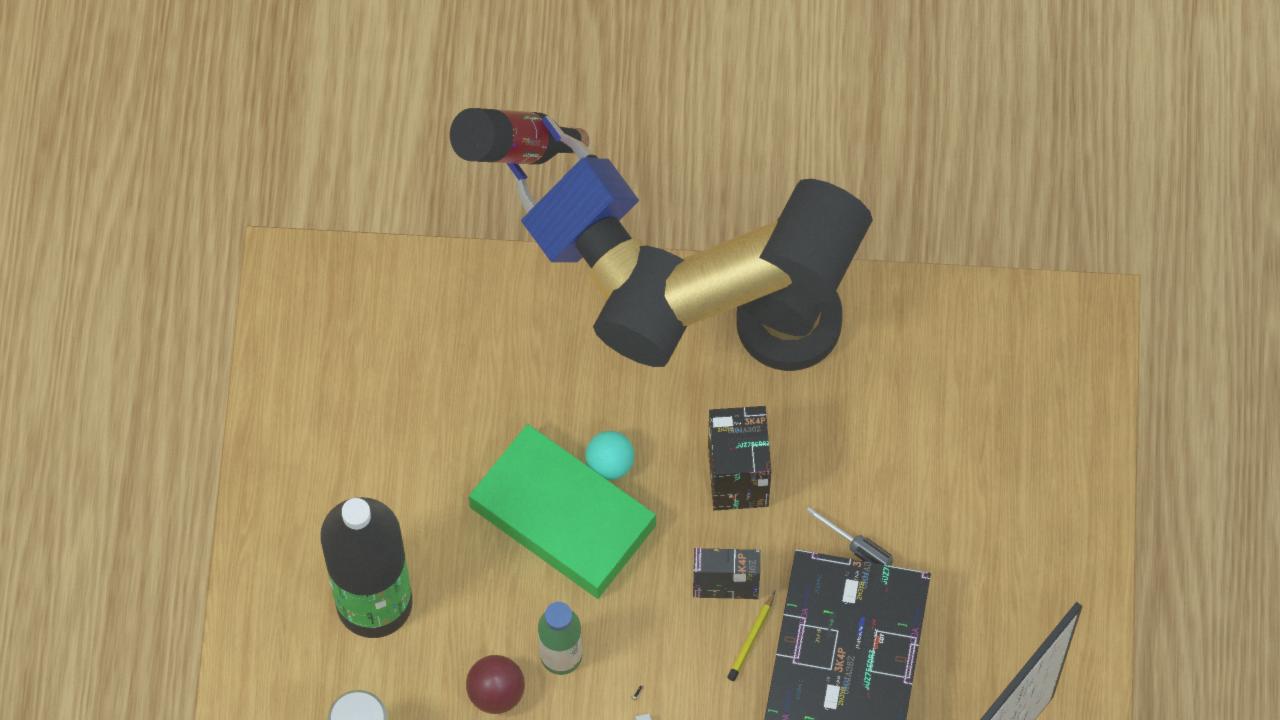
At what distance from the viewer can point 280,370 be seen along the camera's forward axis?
4.75 metres

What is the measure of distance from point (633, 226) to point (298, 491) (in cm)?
98.8

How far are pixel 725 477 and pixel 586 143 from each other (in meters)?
0.44

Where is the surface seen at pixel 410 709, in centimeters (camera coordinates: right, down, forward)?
(-26.0, 39.5, 460.1)

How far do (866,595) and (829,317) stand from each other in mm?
351

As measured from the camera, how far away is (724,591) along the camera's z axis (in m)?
4.62

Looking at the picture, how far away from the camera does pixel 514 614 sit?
464.2 centimetres

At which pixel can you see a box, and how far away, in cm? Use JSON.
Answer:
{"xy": [739, 458], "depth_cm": 458.1}

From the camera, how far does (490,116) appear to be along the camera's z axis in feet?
14.90

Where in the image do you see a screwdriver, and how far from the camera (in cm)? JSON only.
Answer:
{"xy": [859, 544], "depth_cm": 464.8}

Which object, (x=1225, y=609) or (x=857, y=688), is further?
(x=1225, y=609)

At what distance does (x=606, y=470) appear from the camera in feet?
15.29

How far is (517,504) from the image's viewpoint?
4.65 m

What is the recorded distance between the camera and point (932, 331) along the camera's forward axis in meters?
4.77

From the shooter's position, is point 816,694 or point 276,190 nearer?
point 816,694

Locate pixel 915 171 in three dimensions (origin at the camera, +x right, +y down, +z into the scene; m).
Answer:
(0.377, -0.258, 5.572)

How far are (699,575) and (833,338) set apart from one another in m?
0.35

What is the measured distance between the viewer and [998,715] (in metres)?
4.17
